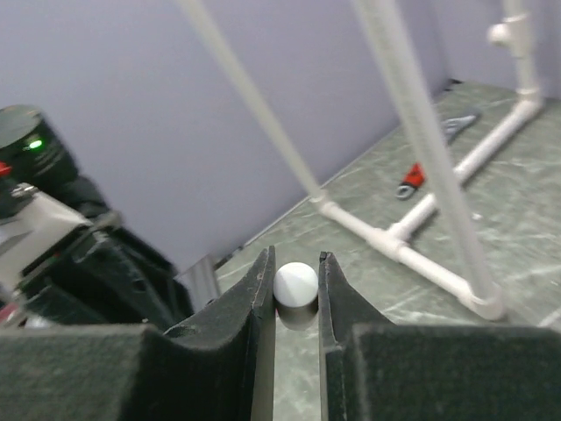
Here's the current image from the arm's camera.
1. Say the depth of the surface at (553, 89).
621 millimetres.
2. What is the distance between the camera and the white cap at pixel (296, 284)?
122 millimetres.
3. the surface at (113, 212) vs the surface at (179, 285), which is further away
The surface at (179, 285).
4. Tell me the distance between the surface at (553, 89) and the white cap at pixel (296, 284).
728 millimetres.
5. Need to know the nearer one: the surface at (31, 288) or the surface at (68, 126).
The surface at (31, 288).
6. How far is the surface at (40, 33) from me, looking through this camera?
625 millimetres.
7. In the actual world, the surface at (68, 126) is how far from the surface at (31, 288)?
529 millimetres.
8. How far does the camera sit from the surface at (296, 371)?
547 millimetres.
